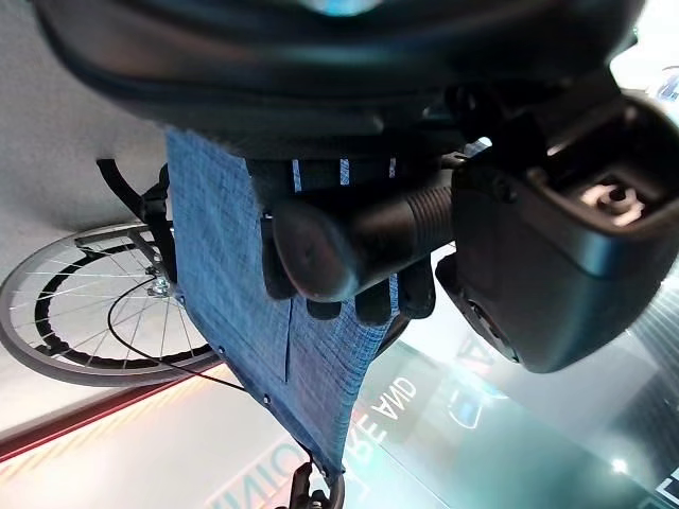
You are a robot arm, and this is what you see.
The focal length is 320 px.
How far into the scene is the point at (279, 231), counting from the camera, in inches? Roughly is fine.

4 in

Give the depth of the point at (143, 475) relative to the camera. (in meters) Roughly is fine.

1.00 m

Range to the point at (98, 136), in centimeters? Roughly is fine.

69 cm

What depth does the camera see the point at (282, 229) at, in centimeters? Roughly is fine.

11 cm

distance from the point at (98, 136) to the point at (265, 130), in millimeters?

855 mm

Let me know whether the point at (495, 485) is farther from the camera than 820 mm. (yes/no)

Yes

